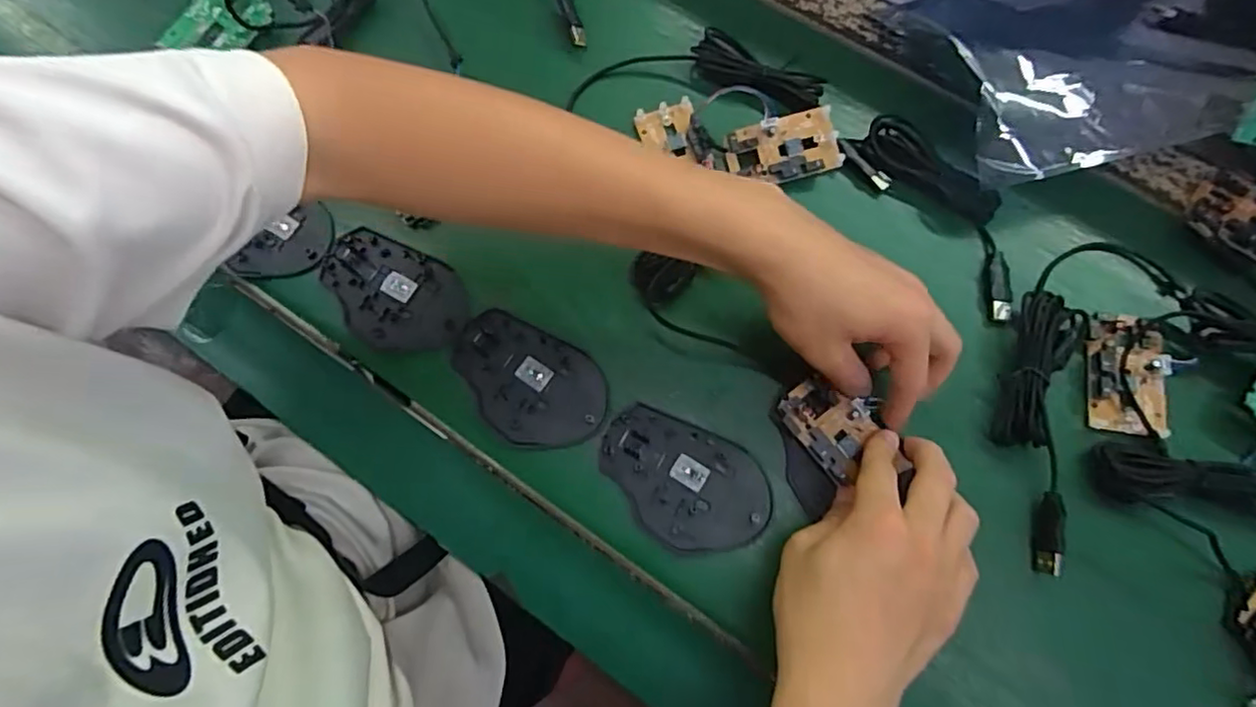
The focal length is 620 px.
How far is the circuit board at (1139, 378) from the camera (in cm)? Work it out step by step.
Opposite edges: (1126, 314), (1126, 434)
Real size: about 7.6 cm
Size in pixels = 434 - 314 = 120 px
Distance = focal length * real size / size in pixels = 620 * 7.6 / 120 = 39.3 cm
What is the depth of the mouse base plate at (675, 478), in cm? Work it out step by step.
Opposite edges: (599, 448), (768, 525)
Real size: about 11.5 cm
Size in pixels = sqrt((768 - 599)^2 + (525 - 448)^2) = 186 px
Distance = focal length * real size / size in pixels = 620 * 11.5 / 186 = 38.3 cm
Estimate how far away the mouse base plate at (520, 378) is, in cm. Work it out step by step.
Opposite edges: (453, 349), (603, 423)
Real size: about 10.8 cm
Size in pixels = sqrt((603 - 453)^2 + (423 - 349)^2) = 167 px
Distance = focal length * real size / size in pixels = 620 * 10.8 / 167 = 40.1 cm
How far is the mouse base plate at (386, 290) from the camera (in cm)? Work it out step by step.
Opposite edges: (321, 265), (460, 330)
Real size: about 10.4 cm
Size in pixels = sqrt((460 - 321)^2 + (330 - 265)^2) = 153 px
Distance = focal length * real size / size in pixels = 620 * 10.4 / 153 = 42.1 cm
